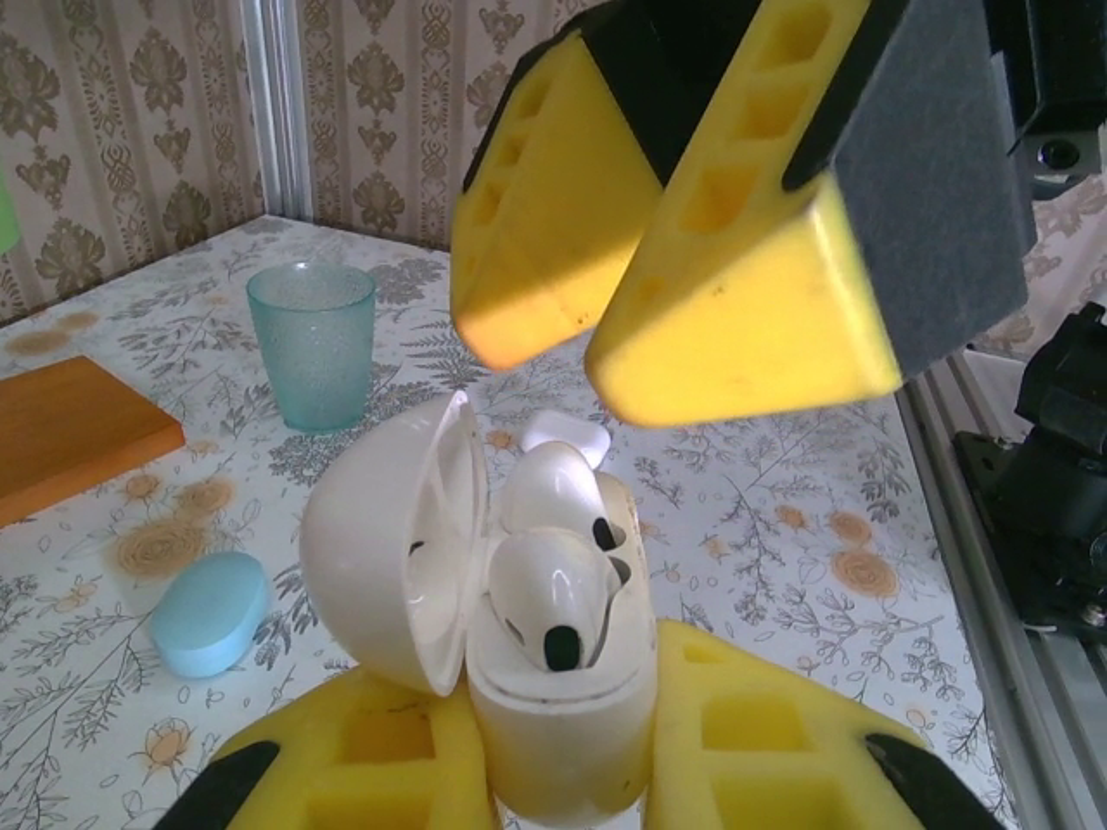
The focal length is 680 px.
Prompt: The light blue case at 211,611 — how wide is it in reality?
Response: 4.6 cm

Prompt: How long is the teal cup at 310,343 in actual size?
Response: 11.2 cm

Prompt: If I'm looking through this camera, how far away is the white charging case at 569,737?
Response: 6.3 cm

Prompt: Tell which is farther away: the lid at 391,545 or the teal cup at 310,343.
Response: The teal cup

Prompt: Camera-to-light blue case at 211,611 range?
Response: 29.9 cm

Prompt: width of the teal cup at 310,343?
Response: 6.7 cm

